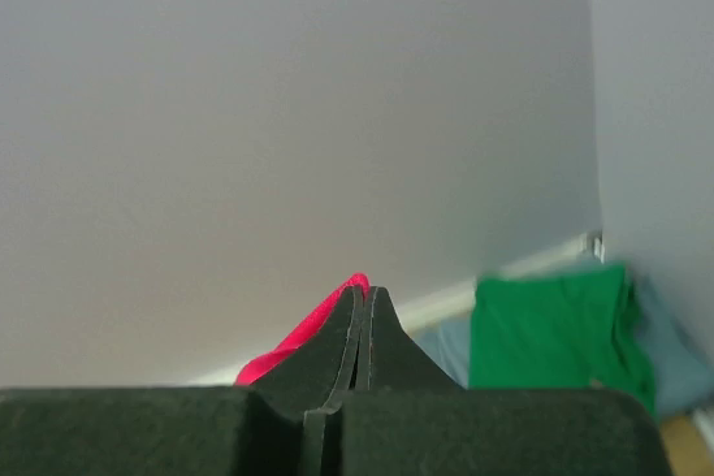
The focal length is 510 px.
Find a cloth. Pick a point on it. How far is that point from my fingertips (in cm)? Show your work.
Where the fingertips would meet: at (366, 299), depth ~ 14.9 cm
Cloth: at (549, 332), depth ~ 61.1 cm
Ahead = object depth - fingertip depth = 61.1 - 14.9 = 46.2 cm
Right of the fingertips ~ 20.0 cm
Down from the fingertips ~ 10.1 cm
Straight-line distance = sqrt(ahead**2 + right**2 + down**2) = sqrt(46.2**2 + 20.0**2 + 10.1**2) = 51.3 cm
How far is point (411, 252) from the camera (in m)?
0.71
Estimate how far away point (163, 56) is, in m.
0.47
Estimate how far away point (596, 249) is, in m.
0.75
